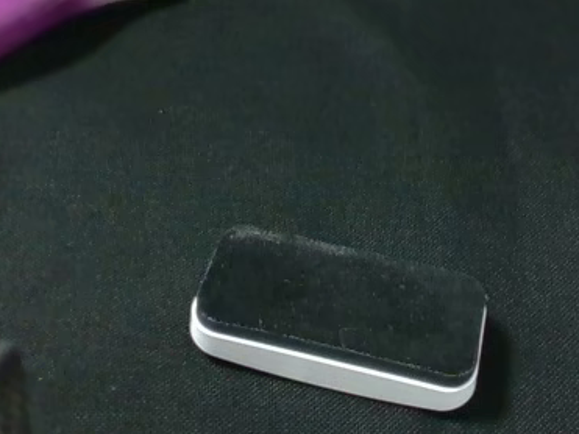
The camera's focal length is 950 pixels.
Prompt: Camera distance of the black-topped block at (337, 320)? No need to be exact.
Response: around 41 cm

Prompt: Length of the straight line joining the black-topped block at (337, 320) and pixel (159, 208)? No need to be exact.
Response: around 12 cm

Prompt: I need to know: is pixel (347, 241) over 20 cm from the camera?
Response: yes

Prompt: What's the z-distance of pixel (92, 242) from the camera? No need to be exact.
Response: around 46 cm

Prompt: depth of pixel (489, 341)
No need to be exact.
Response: around 44 cm

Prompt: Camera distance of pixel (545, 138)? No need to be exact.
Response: around 53 cm

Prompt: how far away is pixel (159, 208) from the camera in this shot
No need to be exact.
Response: around 48 cm

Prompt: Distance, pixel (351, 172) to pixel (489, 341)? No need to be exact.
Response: around 12 cm

